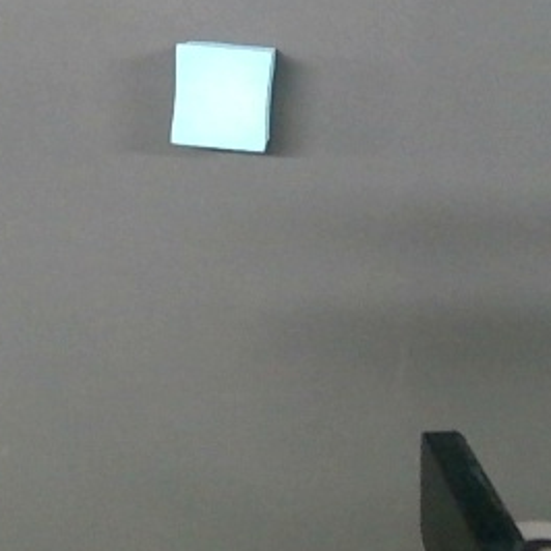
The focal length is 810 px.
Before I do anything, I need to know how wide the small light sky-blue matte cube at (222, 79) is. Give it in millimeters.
Around 58 mm across.
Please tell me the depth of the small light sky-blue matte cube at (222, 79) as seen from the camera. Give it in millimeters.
About 495 mm.
